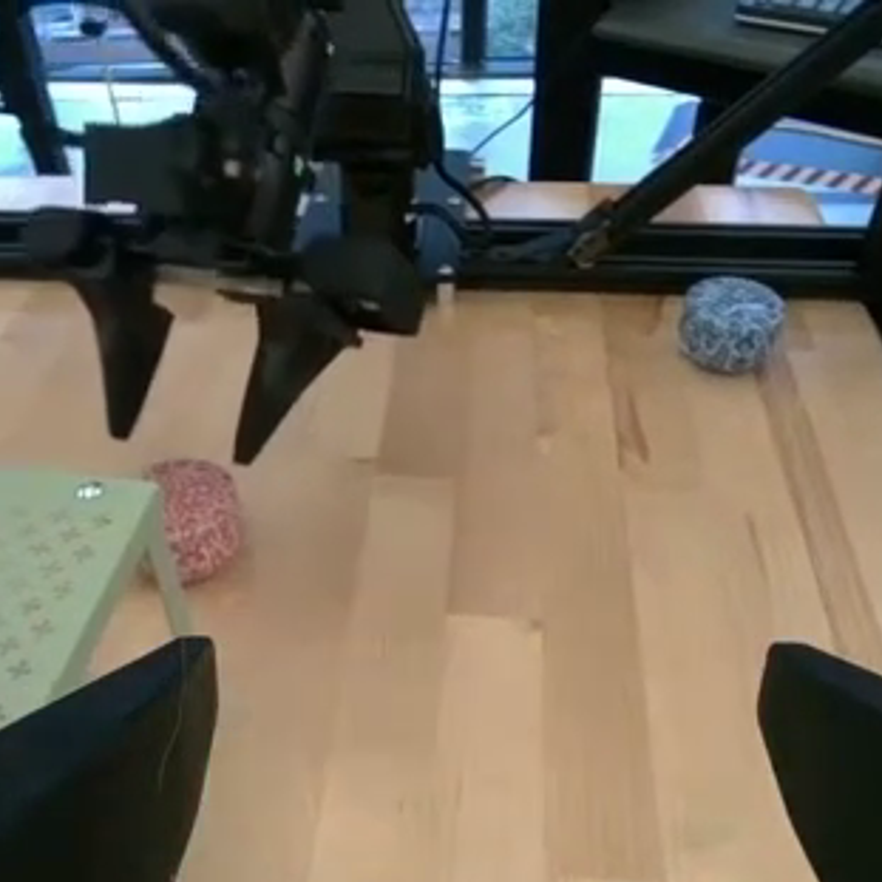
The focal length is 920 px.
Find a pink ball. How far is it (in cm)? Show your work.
Location: (199, 486)
Edge pixels: (183, 460), (220, 568)
Apparent span = sqrt((220 - 183)^2 + (568 - 460)^2) = 114 px
Physical span: about 6.5 cm
Depth = focal length * physical span / apparent span = 920 * 6.5 / 114 = 52.5 cm
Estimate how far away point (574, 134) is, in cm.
98.0
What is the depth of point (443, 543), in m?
0.50
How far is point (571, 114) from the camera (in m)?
0.97
